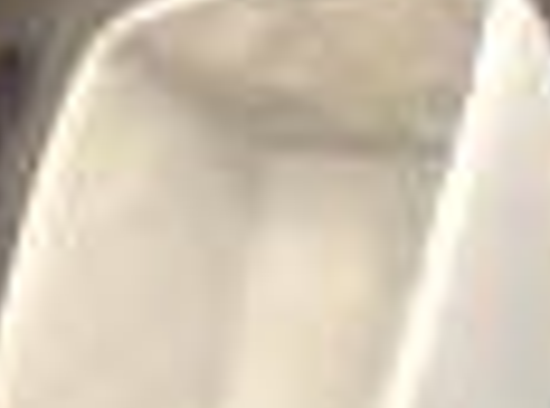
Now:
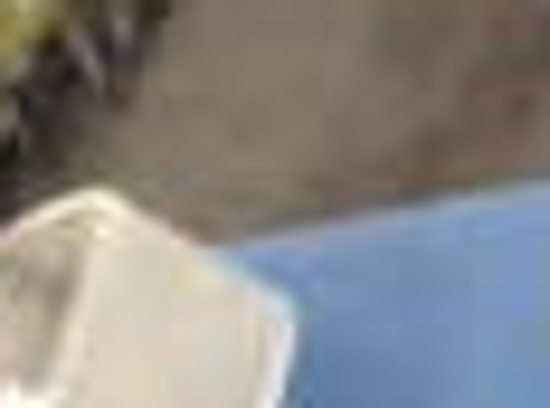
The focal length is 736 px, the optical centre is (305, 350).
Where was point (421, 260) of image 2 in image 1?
out of view
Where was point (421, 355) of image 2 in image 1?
out of view
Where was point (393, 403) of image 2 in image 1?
out of view
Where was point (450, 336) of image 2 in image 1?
out of view
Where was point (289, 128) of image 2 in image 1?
out of view
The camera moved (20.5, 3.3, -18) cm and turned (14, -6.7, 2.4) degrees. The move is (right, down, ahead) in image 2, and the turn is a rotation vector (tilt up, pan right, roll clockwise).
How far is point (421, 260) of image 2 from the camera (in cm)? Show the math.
Same point in image 1: out of view, so can't triangulate
Depth by eye ≈ 45.9 cm
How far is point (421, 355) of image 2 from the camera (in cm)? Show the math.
Same point in image 1: out of view, so can't triangulate
Depth by eye ≈ 43.5 cm
